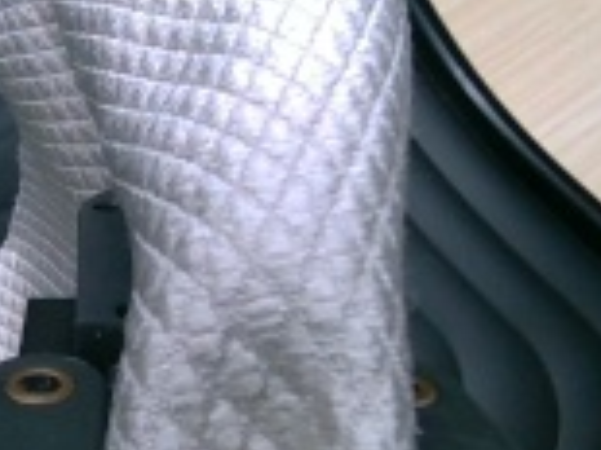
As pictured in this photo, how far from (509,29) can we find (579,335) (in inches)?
12.80

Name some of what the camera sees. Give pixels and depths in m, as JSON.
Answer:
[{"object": "quilted white cloth", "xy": [230, 195], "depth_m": 0.074}]

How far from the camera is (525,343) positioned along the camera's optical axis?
265 mm

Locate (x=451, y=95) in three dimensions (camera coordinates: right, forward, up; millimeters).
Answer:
(45, 278, 40)

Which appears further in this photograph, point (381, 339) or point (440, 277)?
point (440, 277)

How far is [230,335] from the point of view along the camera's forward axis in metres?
0.072

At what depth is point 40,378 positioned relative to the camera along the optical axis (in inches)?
3.06

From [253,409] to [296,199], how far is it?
0.018m

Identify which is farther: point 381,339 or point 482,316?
point 482,316

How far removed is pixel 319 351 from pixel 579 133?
455 mm

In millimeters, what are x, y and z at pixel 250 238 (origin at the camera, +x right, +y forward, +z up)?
(-4, 72, -1)

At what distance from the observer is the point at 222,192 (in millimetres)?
74

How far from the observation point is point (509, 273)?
0.895 feet

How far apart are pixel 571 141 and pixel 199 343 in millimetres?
452

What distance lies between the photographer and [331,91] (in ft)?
0.250

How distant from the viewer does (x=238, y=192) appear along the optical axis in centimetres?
7.4

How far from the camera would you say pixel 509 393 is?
0.257 metres
